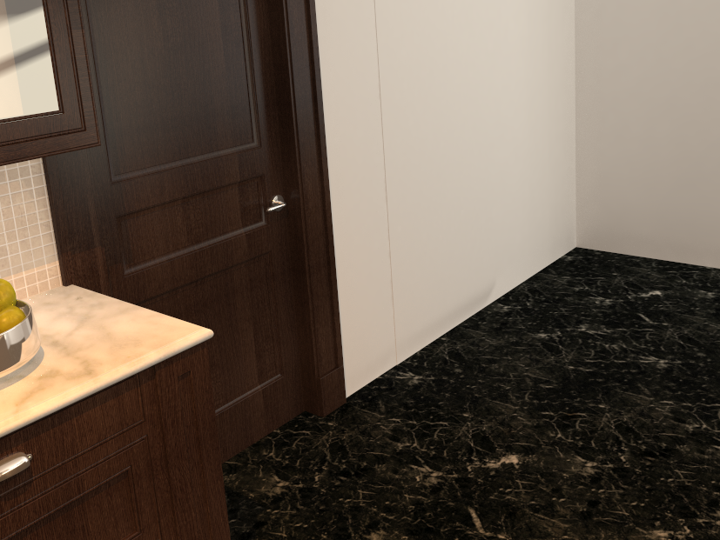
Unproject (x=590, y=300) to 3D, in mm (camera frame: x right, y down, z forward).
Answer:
(1243, 160, 4212)

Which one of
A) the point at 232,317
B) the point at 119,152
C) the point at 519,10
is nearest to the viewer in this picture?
the point at 119,152

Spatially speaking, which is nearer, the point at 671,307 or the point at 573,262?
the point at 671,307

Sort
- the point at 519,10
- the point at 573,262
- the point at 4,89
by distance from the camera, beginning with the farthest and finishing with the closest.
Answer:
the point at 573,262, the point at 519,10, the point at 4,89

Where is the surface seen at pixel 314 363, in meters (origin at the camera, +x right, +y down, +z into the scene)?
(-0.18, 0.38, 3.18)

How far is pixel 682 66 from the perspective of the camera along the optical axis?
14.1 feet

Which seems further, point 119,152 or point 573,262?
point 573,262

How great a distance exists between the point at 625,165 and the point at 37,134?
3.77 meters

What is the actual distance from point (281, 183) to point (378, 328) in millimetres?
881

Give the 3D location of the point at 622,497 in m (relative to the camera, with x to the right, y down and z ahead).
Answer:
(0.86, 0.74, 2.64)

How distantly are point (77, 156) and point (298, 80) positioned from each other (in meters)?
0.94

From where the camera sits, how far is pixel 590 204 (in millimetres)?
4909

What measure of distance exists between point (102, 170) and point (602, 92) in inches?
130

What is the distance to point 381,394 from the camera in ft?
11.1

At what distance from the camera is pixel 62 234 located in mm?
2177

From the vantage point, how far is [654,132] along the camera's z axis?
14.8 ft

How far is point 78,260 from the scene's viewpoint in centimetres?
225

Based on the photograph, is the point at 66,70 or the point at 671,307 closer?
the point at 66,70

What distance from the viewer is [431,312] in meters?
3.81

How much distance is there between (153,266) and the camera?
257 cm

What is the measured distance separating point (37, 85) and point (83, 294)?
635mm

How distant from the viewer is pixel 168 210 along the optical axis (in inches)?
102

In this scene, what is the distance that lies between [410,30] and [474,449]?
177 cm
